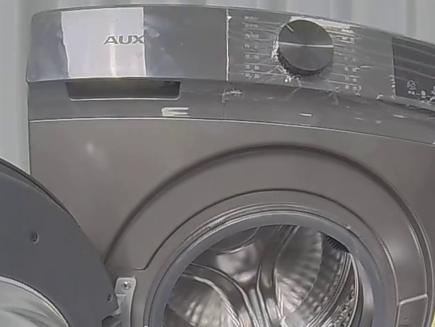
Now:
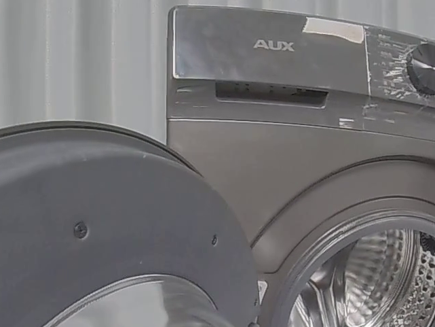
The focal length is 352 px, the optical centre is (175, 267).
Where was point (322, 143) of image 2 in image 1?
[179, 134]
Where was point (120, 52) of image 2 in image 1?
hidden
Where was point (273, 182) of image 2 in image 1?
[131, 177]
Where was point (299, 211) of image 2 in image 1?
[163, 205]
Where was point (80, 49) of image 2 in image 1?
[24, 52]
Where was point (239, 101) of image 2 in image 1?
[94, 98]
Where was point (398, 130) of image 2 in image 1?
[269, 116]
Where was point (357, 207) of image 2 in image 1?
[228, 201]
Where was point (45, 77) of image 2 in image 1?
out of view
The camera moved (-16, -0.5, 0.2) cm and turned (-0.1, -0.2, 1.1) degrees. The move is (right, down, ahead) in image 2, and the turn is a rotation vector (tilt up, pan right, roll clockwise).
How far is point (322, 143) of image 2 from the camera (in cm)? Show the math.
In image 1: (179, 134)
Lens distortion: too large to triangulate
Estimated depth ≈ 36.2 cm
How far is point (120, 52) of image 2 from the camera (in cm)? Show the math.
In image 1: hidden, so can't triangulate
Estimated depth ≈ 78.8 cm
